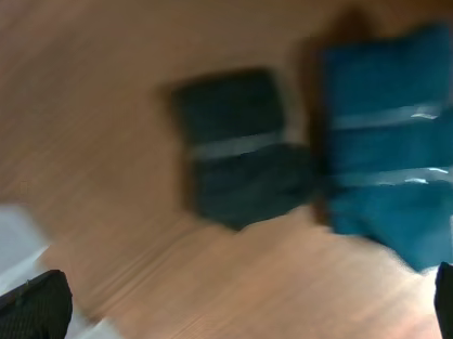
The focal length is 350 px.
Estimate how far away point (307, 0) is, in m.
0.39
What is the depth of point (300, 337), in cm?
39.4
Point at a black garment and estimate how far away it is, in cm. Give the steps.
Pixel: (256, 178)
Edge pixels: (232, 73), (261, 219)
Apparent size = √((261 − 232)² + (219 − 73)²) = 149 px
Real size ≈ 15.5 cm
Depth = focal length × real size / apparent size = 350 × 15.5 / 149 = 36.4 cm
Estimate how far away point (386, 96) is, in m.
0.33
